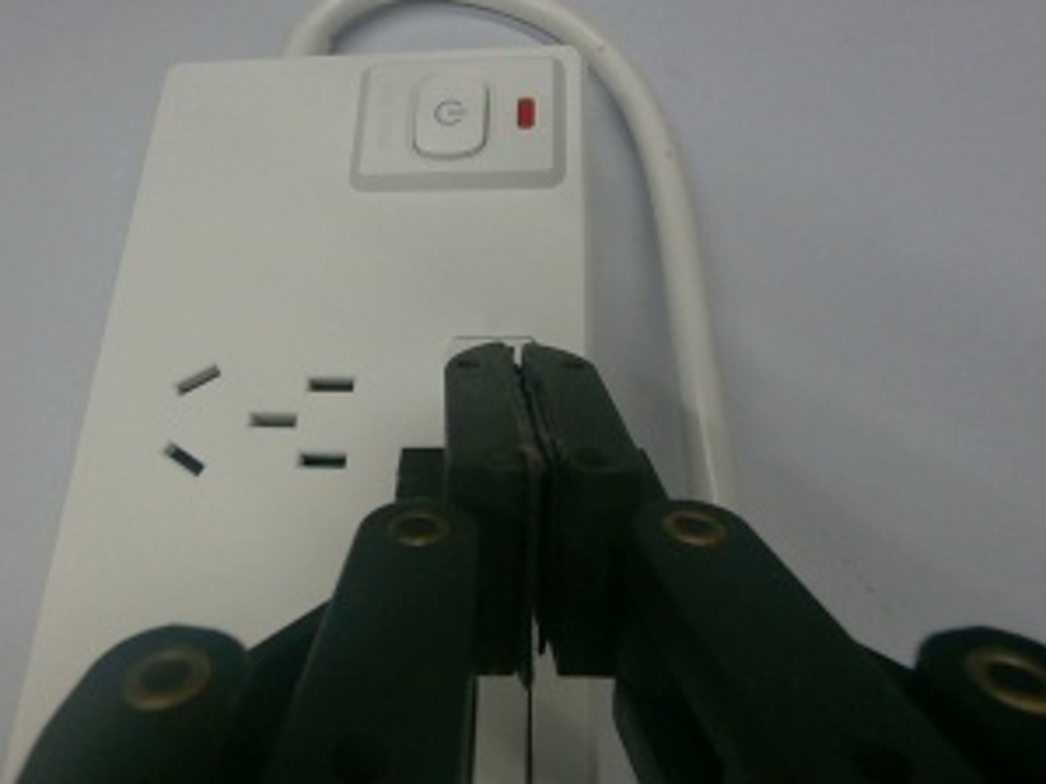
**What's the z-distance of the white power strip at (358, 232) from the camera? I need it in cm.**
~13.5 cm

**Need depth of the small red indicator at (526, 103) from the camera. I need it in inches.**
~5.4 in

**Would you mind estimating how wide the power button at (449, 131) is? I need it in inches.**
~0.5 in

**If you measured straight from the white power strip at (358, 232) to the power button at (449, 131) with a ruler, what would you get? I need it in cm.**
~2.5 cm

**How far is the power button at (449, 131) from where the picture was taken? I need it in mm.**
~137 mm

